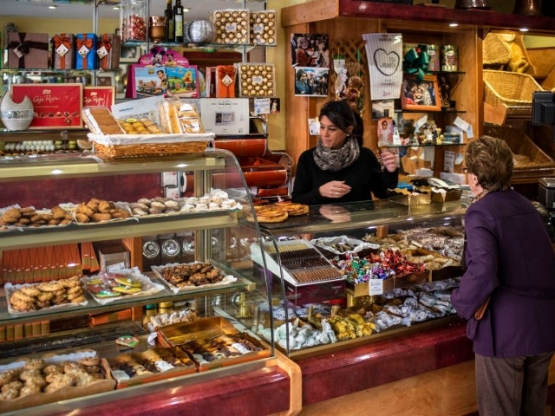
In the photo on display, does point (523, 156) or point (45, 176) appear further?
point (523, 156)

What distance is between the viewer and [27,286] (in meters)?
2.50

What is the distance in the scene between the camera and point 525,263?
107 inches

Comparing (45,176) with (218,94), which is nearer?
(45,176)

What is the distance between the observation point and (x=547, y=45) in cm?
682

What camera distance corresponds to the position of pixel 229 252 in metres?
2.92

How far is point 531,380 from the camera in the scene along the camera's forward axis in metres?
2.88

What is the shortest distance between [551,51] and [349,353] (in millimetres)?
5193

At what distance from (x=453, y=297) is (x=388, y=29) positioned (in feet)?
11.6

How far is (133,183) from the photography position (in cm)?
274

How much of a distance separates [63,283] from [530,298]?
189cm

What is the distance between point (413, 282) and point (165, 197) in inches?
49.4

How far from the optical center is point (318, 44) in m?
5.25

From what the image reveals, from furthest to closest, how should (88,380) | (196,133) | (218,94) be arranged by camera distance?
(218,94)
(196,133)
(88,380)

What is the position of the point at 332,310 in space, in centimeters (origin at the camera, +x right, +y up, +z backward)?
(26, -48, -307)

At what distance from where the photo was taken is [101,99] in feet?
15.0

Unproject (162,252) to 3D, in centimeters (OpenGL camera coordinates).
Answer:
(-52, -20, -293)

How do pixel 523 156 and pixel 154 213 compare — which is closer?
pixel 154 213

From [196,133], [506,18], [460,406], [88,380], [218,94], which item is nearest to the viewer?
[88,380]

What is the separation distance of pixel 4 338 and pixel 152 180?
3.70 feet

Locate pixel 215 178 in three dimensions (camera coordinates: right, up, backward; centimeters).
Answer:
(-28, 14, -299)

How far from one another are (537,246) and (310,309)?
1.04 metres

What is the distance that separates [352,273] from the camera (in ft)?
9.94
